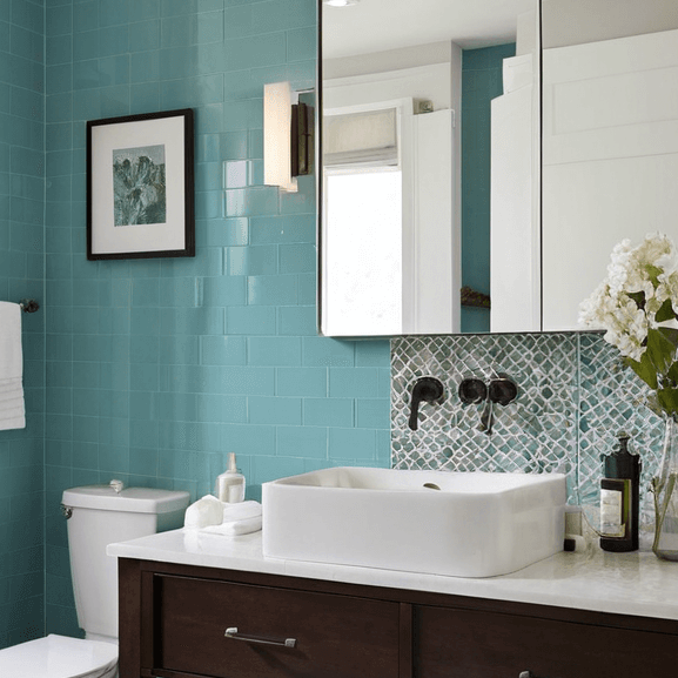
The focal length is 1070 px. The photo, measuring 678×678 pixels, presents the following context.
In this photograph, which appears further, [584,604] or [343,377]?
[343,377]

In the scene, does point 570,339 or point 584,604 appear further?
point 570,339

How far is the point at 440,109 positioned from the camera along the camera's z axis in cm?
272

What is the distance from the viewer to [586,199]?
256cm

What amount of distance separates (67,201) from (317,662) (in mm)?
1807

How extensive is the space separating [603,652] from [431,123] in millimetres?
1369

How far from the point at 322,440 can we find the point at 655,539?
943 millimetres

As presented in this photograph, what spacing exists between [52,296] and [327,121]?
1.13m

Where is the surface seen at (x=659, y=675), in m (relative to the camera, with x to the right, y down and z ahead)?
(0.56, 0.59, 1.92)

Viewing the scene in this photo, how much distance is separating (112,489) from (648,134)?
1.76 metres

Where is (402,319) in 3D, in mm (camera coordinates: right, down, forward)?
(159, -50, 2745)

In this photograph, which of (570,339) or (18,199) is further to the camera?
(18,199)

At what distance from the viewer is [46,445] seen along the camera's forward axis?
11.1 feet

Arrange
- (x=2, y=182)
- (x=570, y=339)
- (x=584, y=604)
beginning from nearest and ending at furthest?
(x=584, y=604), (x=570, y=339), (x=2, y=182)

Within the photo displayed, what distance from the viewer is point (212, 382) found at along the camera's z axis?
3.08m

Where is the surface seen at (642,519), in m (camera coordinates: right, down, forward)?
(0.70, 0.42, 2.52)

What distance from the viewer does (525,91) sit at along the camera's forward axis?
2.62 meters

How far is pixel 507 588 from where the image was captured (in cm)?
202

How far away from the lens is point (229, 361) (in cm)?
305

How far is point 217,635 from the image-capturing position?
231cm

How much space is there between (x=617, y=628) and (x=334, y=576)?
552 mm

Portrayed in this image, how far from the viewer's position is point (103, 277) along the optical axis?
3.29m

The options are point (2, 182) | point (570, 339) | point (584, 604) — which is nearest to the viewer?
point (584, 604)
